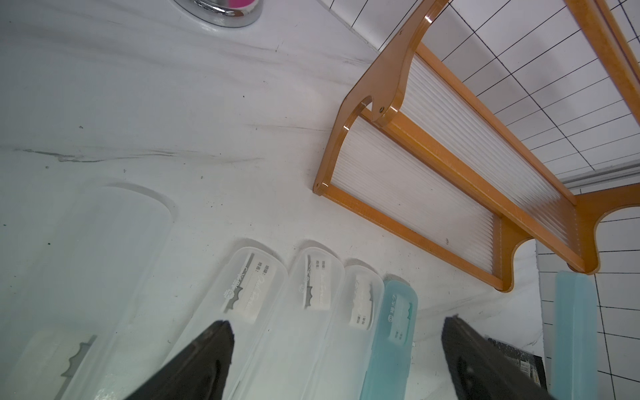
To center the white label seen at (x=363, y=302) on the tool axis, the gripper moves 2.2 inches to the right and 7.9 inches down.
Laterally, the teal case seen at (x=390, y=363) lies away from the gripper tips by 3.6 inches to the right.
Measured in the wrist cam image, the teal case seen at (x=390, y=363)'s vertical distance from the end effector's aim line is 10.4 inches down.
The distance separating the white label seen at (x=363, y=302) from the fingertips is 10.8 inches.
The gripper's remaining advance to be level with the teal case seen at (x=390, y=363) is 5.2 inches.
